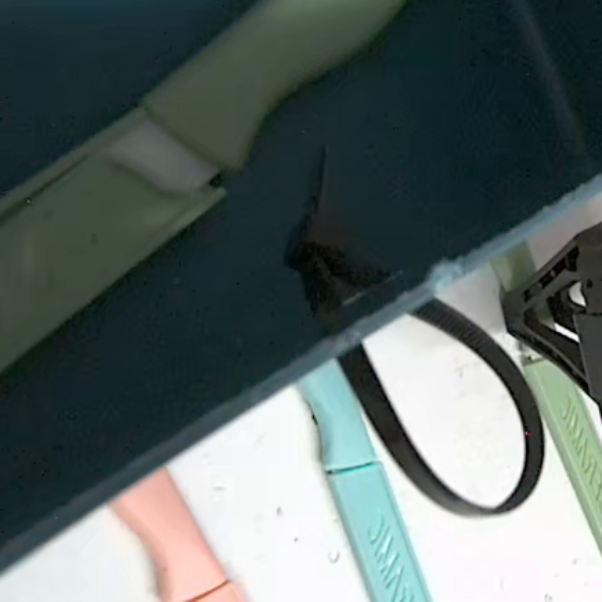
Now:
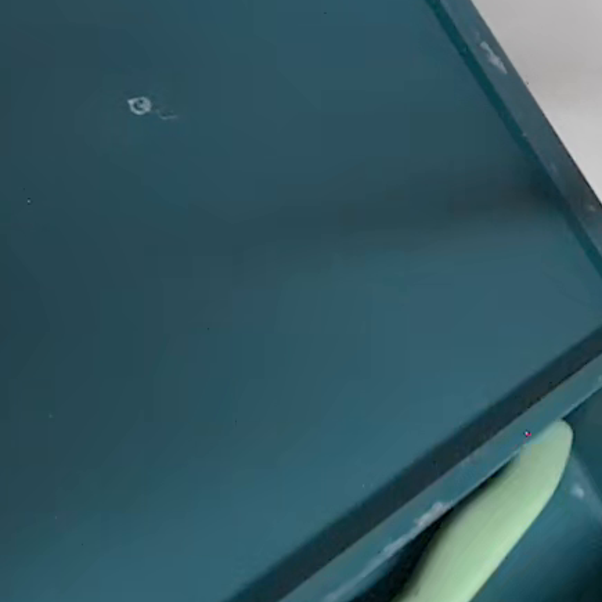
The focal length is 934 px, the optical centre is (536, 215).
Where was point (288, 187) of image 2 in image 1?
out of view
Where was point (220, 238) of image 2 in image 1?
out of view
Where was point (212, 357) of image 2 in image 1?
out of view
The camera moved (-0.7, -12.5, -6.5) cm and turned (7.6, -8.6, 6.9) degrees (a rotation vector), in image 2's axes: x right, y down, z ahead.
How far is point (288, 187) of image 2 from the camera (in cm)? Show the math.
In image 1: out of view, so can't triangulate
Depth by eye ≈ 20.7 cm
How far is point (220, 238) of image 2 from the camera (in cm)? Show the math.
In image 1: out of view, so can't triangulate
Depth by eye ≈ 19.5 cm
